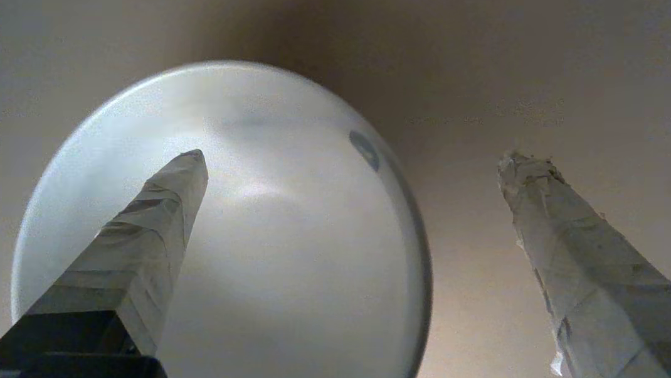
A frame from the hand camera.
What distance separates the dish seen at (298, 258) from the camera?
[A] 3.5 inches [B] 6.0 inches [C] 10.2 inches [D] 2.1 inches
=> [B]
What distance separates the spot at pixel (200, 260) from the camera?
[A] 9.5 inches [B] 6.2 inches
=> [B]
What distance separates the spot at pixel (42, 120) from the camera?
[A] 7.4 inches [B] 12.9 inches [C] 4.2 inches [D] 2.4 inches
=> [A]
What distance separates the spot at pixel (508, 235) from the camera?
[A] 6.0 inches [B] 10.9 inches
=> [A]
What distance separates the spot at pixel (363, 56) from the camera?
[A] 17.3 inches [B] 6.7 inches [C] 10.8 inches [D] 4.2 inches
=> [B]
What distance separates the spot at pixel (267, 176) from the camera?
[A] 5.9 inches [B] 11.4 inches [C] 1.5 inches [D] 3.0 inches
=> [A]
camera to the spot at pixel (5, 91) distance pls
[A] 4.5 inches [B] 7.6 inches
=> [B]
